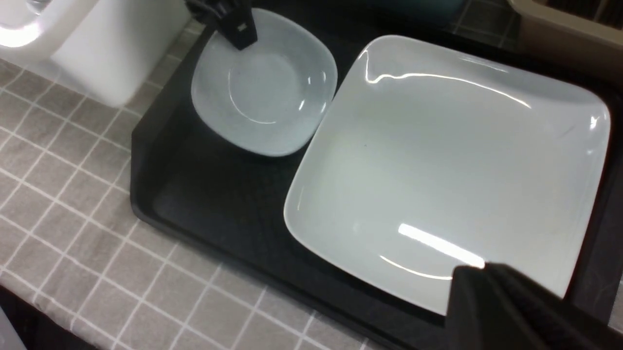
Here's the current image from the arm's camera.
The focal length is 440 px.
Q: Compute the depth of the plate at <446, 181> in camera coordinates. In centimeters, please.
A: 40.4 centimeters
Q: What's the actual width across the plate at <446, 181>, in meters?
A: 0.247 meters
